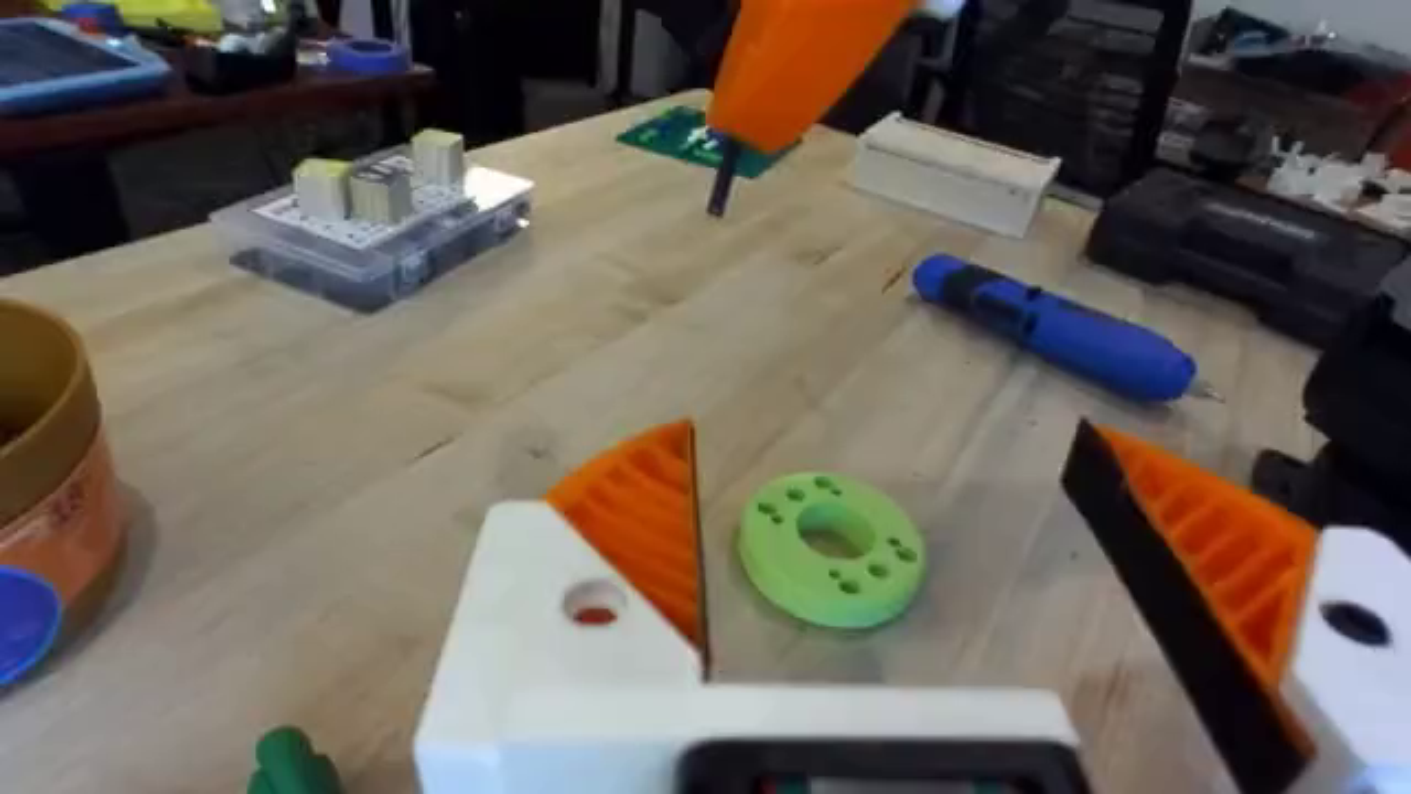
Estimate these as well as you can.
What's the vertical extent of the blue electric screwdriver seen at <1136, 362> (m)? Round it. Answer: roughly 0.04 m
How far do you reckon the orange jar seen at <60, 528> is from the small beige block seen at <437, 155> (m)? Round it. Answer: roughly 0.38 m
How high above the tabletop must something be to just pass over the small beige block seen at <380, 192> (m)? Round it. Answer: roughly 0.06 m
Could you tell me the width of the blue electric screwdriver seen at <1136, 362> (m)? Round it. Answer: roughly 0.04 m
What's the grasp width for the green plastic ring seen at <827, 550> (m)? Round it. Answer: roughly 0.09 m
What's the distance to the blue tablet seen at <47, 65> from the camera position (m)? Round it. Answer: roughly 0.96 m
